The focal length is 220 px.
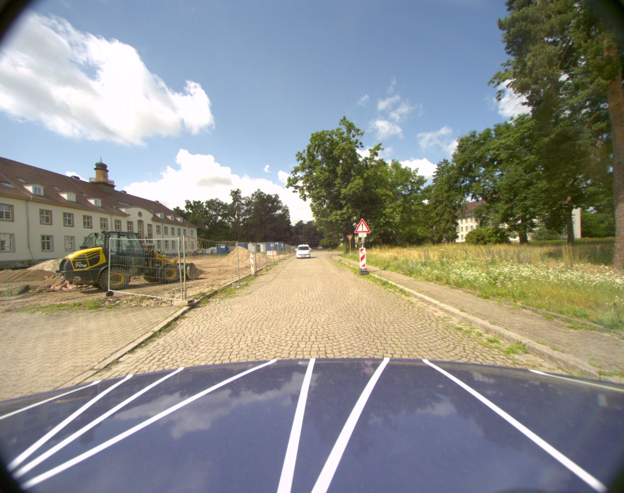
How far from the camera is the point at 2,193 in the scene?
27135 millimetres

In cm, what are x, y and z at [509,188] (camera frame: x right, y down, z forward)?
(3043, -932, 3397)

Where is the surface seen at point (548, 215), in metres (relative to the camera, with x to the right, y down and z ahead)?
(41.28, -5.83, 38.50)

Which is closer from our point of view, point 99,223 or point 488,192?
point 99,223

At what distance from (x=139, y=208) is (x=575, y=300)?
64.3 m

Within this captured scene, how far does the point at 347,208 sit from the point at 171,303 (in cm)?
2502

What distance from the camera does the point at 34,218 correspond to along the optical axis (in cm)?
3053

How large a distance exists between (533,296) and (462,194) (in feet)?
176

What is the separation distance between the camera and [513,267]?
10.4 metres

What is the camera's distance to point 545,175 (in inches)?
453

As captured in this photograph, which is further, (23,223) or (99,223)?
(99,223)

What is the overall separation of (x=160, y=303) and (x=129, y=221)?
5300cm

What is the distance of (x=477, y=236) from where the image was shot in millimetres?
38629

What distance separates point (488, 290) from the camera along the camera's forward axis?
605 cm

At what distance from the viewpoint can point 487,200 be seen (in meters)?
44.5

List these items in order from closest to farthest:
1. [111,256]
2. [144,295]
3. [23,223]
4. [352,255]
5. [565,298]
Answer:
1. [565,298]
2. [144,295]
3. [111,256]
4. [352,255]
5. [23,223]

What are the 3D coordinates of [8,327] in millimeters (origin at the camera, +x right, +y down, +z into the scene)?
(-7082, 1811, 5095)

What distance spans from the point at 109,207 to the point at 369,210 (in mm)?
49805

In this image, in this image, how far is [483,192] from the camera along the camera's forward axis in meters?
48.4

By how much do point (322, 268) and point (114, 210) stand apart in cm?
4838

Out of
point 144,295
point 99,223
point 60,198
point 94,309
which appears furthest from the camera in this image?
point 99,223

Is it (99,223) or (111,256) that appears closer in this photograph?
(111,256)

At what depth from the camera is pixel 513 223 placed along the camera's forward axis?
4157 cm
